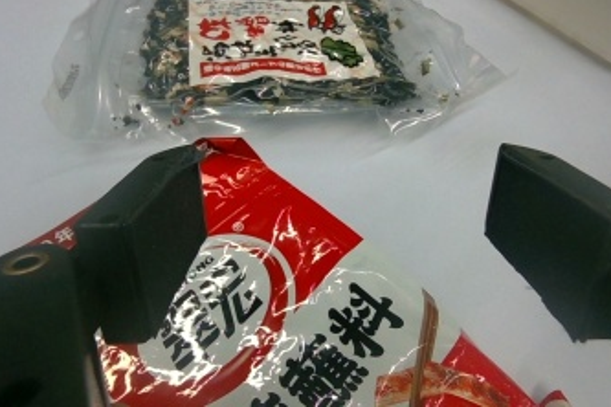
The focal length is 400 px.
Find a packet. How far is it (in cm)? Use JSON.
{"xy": [195, 54], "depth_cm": 24.8}
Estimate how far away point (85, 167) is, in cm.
20.2
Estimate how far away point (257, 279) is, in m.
0.174
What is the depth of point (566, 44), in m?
0.355
